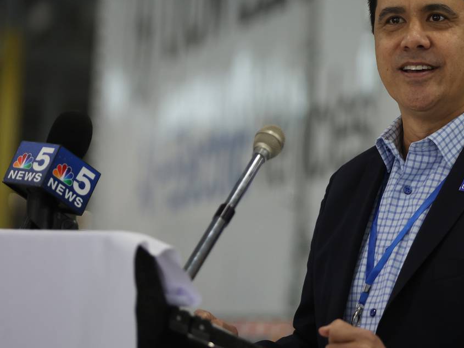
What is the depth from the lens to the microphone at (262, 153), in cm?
648.2
